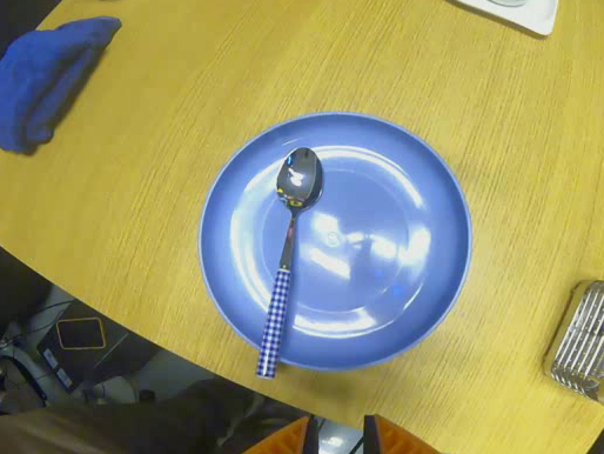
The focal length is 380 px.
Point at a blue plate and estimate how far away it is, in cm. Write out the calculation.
Location: (408, 187)
Edge pixels: (200, 242), (470, 242)
Size in pixels = 470 - 200 = 270 px
Real size ≈ 20.4 cm
Distance = focal length · real size / size in pixels = 380 · 20.4 / 270 = 28.7 cm
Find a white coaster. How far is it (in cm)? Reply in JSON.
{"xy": [525, 15], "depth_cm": 29.1}
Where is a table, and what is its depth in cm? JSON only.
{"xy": [149, 140], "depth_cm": 31.3}
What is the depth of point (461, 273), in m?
0.268
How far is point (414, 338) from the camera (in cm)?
27.0
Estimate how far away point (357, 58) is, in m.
0.306
